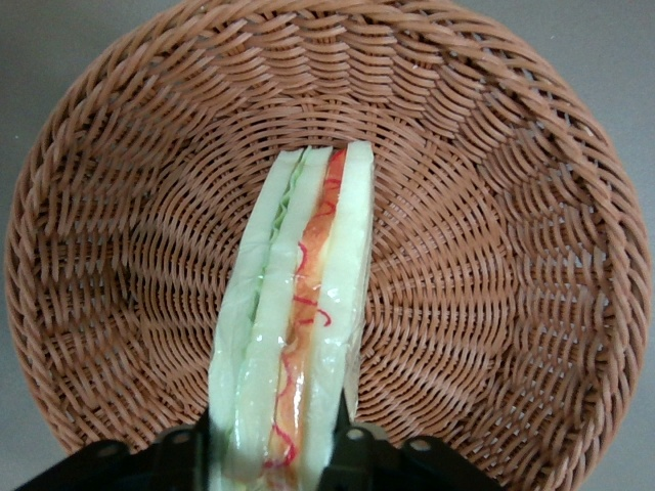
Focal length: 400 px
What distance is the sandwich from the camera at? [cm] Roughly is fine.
12 cm
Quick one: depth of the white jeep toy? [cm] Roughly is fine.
No white jeep toy in this image
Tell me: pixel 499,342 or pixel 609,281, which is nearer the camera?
Pixel 609,281
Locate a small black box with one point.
No small black box in view
